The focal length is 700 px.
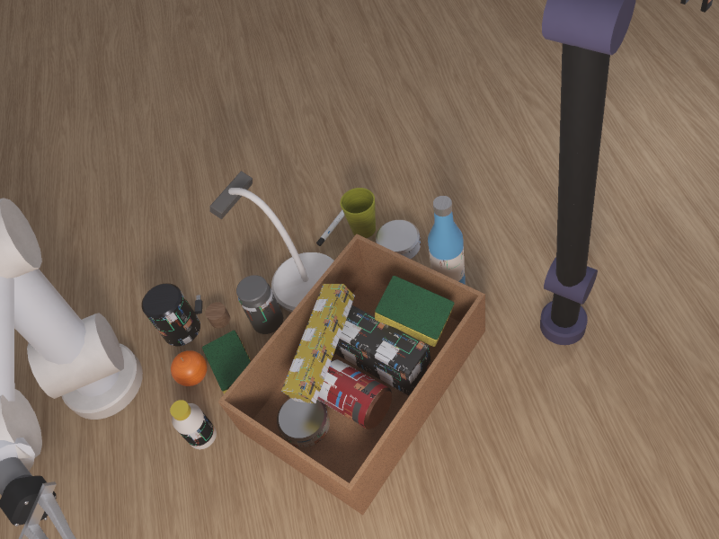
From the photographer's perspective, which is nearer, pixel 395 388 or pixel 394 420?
pixel 394 420

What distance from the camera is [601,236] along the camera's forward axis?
4.292 ft

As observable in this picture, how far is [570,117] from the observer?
28.56 inches

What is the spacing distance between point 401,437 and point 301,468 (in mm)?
166

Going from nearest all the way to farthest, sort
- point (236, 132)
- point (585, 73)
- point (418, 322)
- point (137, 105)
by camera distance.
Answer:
point (585, 73)
point (418, 322)
point (236, 132)
point (137, 105)

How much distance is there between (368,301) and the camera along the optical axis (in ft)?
4.263

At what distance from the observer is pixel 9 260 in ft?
3.121

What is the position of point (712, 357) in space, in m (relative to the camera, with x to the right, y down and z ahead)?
(0.578, 0.143, 1.139)

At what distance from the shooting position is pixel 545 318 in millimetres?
1187

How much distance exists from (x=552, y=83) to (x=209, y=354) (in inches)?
37.82

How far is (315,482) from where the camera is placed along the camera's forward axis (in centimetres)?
111.4

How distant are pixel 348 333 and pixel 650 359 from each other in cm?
50.2

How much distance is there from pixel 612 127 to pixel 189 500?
110.5 centimetres

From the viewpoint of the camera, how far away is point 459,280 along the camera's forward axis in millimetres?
1252

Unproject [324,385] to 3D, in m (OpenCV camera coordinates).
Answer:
(-0.056, 0.187, 1.118)

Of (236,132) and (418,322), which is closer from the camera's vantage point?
(418,322)

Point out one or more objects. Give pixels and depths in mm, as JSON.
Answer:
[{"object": "bottle", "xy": [446, 242], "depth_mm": 1159}, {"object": "sponge", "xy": [413, 310], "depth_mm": 1136}, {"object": "can", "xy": [171, 314], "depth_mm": 1227}]

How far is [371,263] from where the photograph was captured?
1282mm
